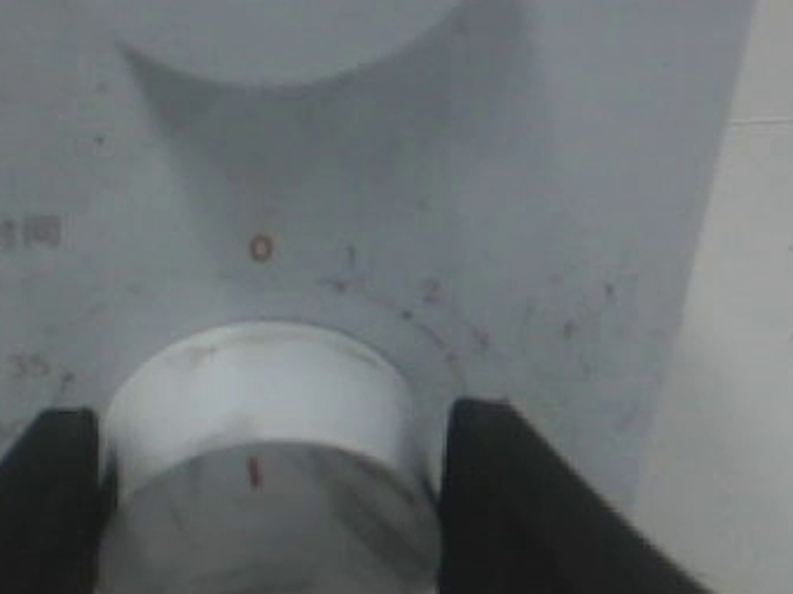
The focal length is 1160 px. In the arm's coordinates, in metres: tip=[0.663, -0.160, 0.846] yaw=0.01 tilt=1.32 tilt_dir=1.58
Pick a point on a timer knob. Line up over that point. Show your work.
Timer knob: pixel (267, 548)
Where the gripper would land: (264, 489)
Gap right in the picture ≈ 0.000 m
Gap up in the picture ≈ -0.004 m
Picture right, in the arm's axes = (cos(yaw), sin(yaw)) = (cos(0.01), sin(0.01)) = (1.000, 0.010)
Picture up, in the arm's axes = (-sin(yaw), cos(yaw)) = (-0.010, 1.000)
Move = gap right × picture right + gap up × picture up = 0.000 × (1.000, 0.010) + (-0.004) × (-0.010, 1.000) = (0.000, -0.004) m
New position = tip + move = (0.663, -0.160) + (0.000, -0.004) = (0.663, -0.164) m
Length of the move = √(0.000² + (-0.004)²) = 0.004 m
Already lined up (within 0.02 m)? 0.004 < 0.02, so yes
